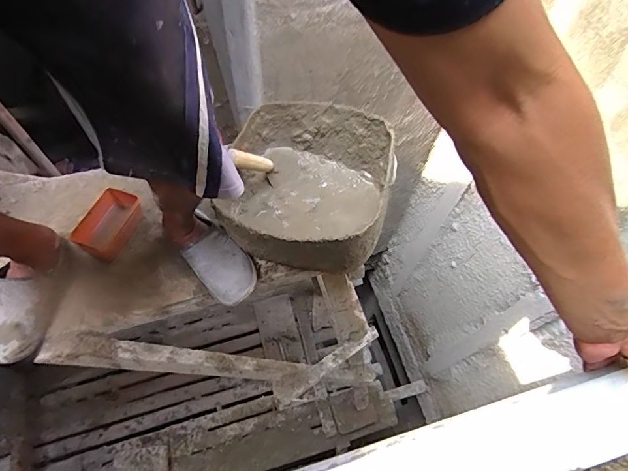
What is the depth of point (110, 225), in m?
0.820
